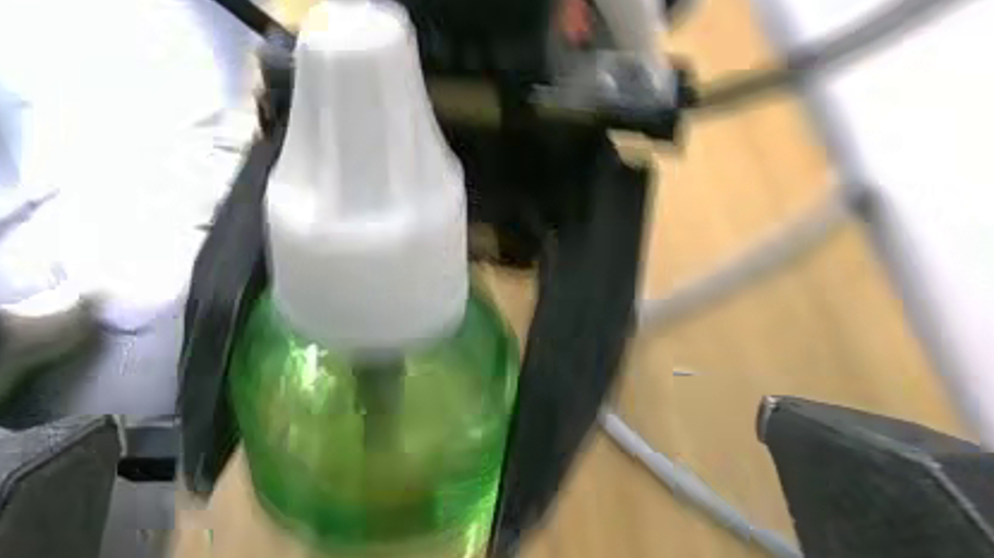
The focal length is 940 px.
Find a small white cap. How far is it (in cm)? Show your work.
Pixel: (362, 199)
Endpoints: (272, 180), (461, 173)
Size in the image = sqrt((461 - 272)^2 + (180 - 173)^2) = 189 px
Real size ≈ 2.5 cm
Distance from the camera = focal length * real size / size in the image = 940 * 2.5 / 189 = 12.4 cm
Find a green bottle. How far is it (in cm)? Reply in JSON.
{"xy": [374, 367], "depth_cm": 12.8}
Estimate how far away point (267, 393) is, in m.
0.136
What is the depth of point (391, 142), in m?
0.112
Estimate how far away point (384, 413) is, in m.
0.131
